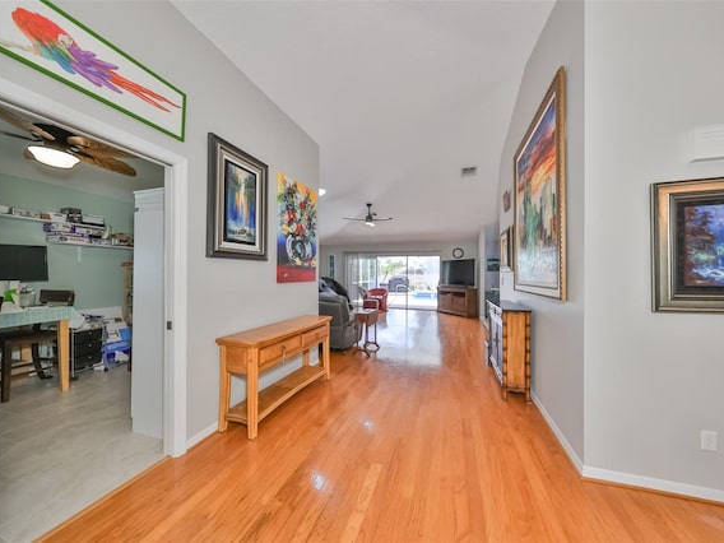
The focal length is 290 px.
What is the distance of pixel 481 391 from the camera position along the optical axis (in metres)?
2.85

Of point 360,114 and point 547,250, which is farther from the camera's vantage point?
point 360,114

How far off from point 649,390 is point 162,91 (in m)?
3.30

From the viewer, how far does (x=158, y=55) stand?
181cm

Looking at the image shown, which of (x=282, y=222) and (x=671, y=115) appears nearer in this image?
(x=671, y=115)

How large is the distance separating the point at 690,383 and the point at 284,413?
8.80 ft

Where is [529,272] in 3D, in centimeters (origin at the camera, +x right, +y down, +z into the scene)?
(159, 1, 262)

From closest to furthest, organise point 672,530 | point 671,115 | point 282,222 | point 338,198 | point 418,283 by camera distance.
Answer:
point 672,530 → point 671,115 → point 282,222 → point 338,198 → point 418,283

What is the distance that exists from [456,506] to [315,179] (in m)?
3.31

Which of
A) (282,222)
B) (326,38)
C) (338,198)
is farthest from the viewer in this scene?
(338,198)

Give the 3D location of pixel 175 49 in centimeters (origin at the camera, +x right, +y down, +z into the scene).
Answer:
(-117, -141, 191)

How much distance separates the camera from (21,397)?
114 inches

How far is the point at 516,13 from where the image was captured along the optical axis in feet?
6.69

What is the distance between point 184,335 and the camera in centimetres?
198

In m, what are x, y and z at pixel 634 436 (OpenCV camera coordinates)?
(1.53, 0.92, 1.52)

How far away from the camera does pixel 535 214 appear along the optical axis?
93.9 inches

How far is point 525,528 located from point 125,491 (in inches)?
81.1

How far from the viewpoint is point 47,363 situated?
358 centimetres

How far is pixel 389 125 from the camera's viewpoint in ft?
11.4

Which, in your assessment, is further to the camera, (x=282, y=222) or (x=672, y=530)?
(x=282, y=222)

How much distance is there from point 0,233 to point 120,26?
335 cm

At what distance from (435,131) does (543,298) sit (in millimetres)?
2649

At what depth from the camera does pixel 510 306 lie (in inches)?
116
